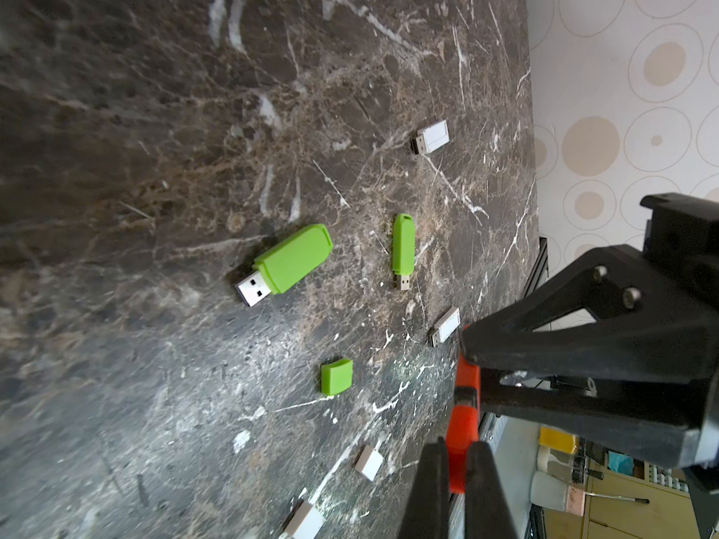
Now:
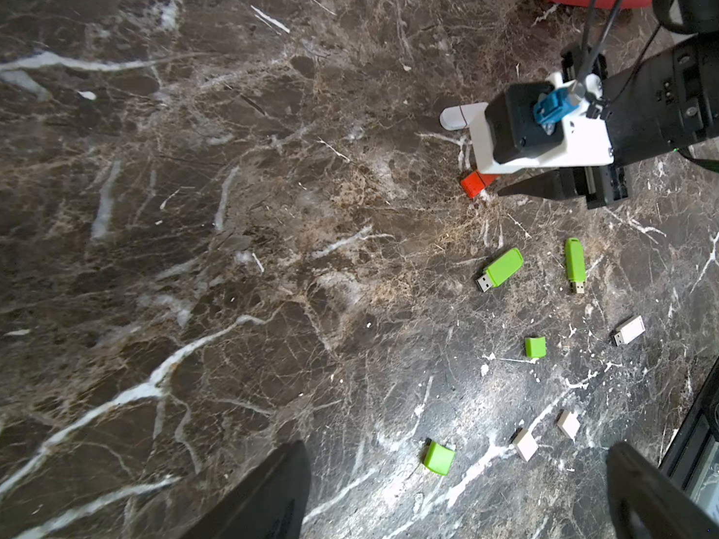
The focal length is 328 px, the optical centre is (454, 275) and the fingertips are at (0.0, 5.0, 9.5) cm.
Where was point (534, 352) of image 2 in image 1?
[332, 385]
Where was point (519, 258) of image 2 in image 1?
[326, 241]
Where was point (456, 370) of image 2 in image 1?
[173, 470]
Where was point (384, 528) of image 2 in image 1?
out of view
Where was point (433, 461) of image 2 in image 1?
out of view
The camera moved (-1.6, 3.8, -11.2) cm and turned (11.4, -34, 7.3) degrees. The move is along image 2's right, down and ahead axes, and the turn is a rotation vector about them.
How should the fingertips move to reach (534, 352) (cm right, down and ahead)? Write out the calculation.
Match in image 1: (332, 385)
Lens distortion: small
Without the rotation = (332, 385) rotated by (-11.4, 34, -7.3) degrees = (552, 464)
Parallax in y = 464 - 352 = 112 px
Pixels from centre = 464 - 275 = 189 px
Depth = (focal length * move down - pixels from centre * move ahead) / parallax = (328 * 3.8 - 189 * (-11.2)) / 112 = (1246.4 - (-2116.8)) / 112 = 3363.2 / 112 = 30.0 cm
Right of the camera: about 7.3 cm
Down from the camera: about 6.6 cm
From the fingertips = (right, down, depth) - fingertips = (7.3, 6.6, 30.0) - (0.0, 5.0, 9.5) = (7.3, 1.6, 20.5) cm
Would closing now pinch that exact spot? no
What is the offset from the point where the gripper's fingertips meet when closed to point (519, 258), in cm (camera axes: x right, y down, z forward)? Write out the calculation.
Match in image 1: (326, 241)
Lens distortion: small
Without the rotation = (326, 241) rotated by (-11.4, 34, -7.3) degrees = (529, 312)
Parallax in y = 312 - 258 = 54 px
Pixels from centre = 312 - 275 = 37 px
Depth = (focal length * move down - pixels from centre * move ahead) / parallax = (328 * 3.8 - 37 * (-11.2)) / 54 = (1246.4 - (-414.4)) / 54 = 1660.8 / 54 = 30.8 cm
Right of the camera = (x - centre x) * depth / focal length = (519 - 454) * 30.8 / 328 = 6.1 cm
Down from the camera = (y - centre y) * depth / focal length = (258 - 275) * 30.8 / 328 = -1.6 cm
From the fingertips = (right, down, depth) - fingertips = (6.1, -1.6, 30.8) - (0.0, 5.0, 9.5) = (6.1, -6.6, 21.3) cm
Would closing now pinch that exact spot? no
